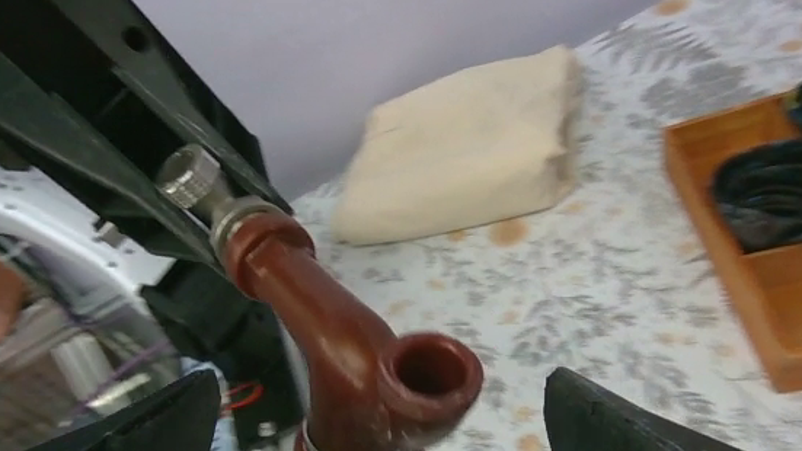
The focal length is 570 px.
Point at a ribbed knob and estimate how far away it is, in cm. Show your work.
Location: (191, 172)
Opposite edges: (167, 197), (210, 154)
Apparent span = √((210 - 167)² + (197 - 154)²) = 61 px
Physical span ≈ 1.9 cm
Depth = focal length · physical span / apparent span = 570 · 1.9 / 61 = 17.8 cm
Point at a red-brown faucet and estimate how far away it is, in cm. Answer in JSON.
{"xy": [387, 393], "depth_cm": 10.5}
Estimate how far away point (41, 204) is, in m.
0.489
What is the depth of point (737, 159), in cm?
43.7
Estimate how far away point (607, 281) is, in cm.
49.6
